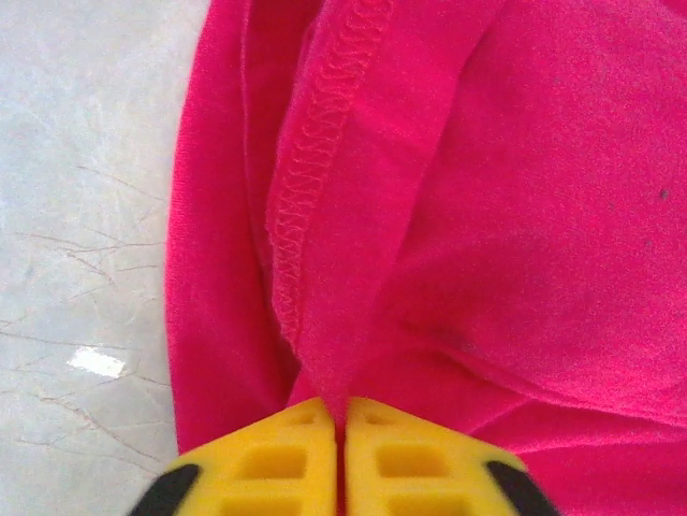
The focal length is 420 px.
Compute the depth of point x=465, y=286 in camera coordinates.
12.1 centimetres.
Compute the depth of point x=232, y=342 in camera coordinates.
11.7 centimetres.
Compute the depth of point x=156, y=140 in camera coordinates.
11.5 centimetres.
